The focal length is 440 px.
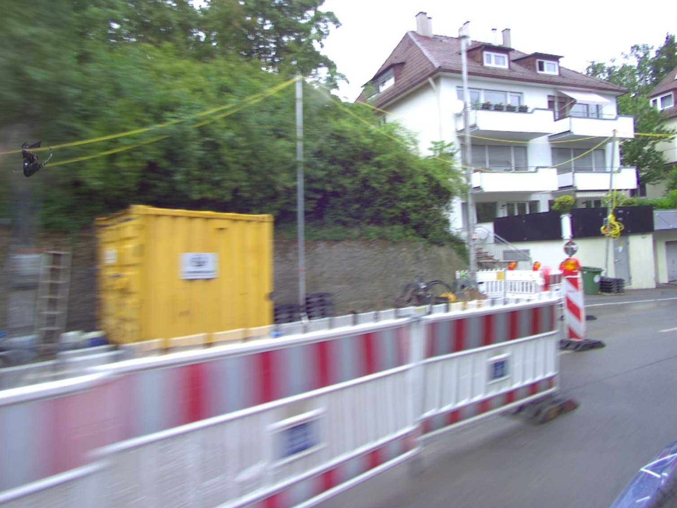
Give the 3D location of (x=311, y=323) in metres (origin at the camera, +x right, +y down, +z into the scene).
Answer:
(-0.67, 1.62, 10.76)

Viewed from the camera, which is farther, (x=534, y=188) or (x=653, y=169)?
(x=653, y=169)

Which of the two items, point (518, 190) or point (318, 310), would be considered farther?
point (518, 190)

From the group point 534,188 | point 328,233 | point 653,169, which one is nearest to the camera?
point 328,233

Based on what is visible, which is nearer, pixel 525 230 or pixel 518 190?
pixel 525 230

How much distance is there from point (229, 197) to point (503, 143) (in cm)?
1681

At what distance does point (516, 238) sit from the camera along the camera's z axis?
20.3 m

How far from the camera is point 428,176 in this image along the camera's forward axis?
48.6 ft

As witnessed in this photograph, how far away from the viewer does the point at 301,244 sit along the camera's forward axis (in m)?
11.7

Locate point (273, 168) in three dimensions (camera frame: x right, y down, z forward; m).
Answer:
(-1.59, -2.02, 10.78)

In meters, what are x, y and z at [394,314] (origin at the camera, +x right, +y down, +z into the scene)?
(1.58, 1.67, 12.90)

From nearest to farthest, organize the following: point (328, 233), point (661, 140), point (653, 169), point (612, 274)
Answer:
point (328, 233) < point (612, 274) < point (653, 169) < point (661, 140)

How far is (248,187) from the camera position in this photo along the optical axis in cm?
1049

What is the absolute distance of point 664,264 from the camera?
22.9 metres

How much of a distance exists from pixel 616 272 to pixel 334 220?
1305 centimetres

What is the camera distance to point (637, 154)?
32.2 meters

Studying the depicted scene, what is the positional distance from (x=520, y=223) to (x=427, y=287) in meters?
10.4

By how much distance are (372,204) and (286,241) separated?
3.54 meters

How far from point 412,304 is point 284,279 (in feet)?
11.6

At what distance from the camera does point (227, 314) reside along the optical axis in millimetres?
7367

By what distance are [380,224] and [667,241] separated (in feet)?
56.3

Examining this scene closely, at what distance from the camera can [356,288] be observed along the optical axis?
12565 millimetres

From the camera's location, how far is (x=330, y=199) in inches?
498
